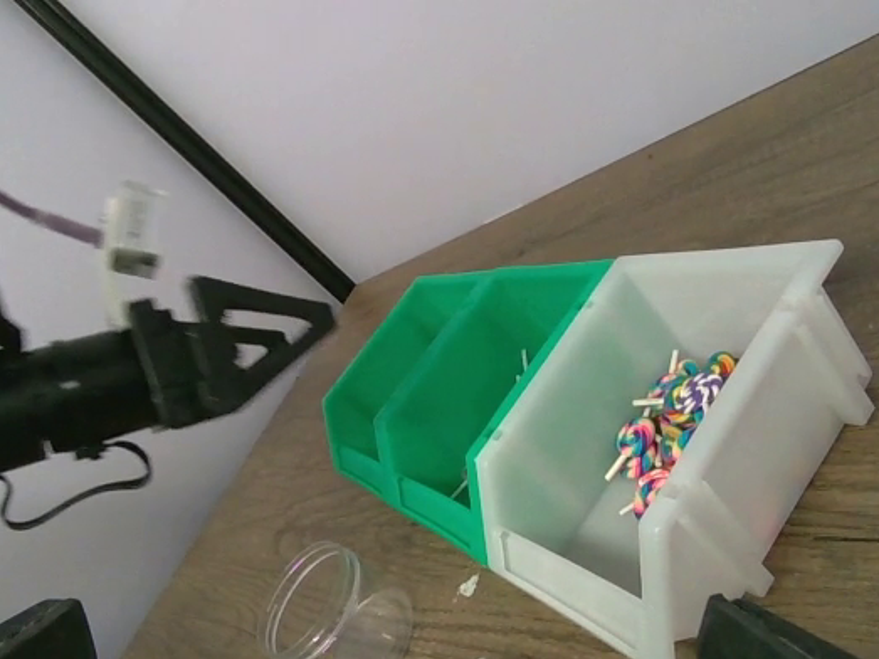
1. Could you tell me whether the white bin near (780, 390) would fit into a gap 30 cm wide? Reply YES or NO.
YES
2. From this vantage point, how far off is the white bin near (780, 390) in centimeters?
25.8 cm
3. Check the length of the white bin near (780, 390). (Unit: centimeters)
18.9 cm
